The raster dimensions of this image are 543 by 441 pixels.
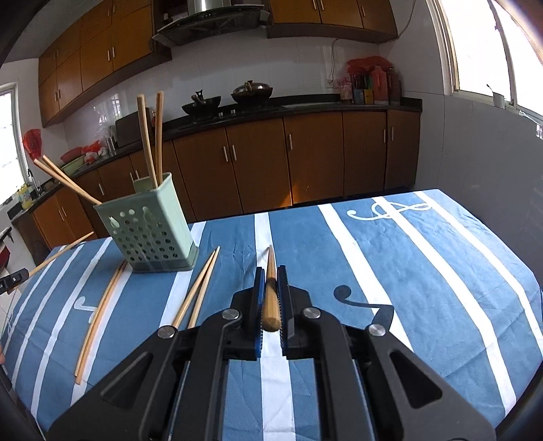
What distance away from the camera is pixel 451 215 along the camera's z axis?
329 millimetres

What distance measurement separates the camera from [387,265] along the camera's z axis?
26.3cm

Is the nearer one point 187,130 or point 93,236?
point 187,130

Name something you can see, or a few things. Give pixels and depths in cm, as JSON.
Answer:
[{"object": "pale green perforated utensil holder", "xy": [149, 231], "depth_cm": 26.4}]

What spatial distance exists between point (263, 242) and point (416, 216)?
1.009 feet

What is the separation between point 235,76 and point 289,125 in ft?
2.651

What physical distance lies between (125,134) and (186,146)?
95.8 centimetres

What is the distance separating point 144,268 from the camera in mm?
307

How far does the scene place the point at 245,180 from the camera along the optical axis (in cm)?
145.2

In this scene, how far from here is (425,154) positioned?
1335 millimetres

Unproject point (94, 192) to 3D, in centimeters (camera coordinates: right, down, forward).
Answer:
(-152.7, -23.8, 132.5)

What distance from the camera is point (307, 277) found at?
27.1 cm

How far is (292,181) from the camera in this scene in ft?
4.902

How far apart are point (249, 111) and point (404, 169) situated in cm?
134.4

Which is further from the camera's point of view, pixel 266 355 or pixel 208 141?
pixel 208 141

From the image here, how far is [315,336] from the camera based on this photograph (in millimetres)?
69

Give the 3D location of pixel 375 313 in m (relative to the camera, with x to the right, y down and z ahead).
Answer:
(0.121, 0.108, 0.204)

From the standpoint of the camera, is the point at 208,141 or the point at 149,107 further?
the point at 149,107
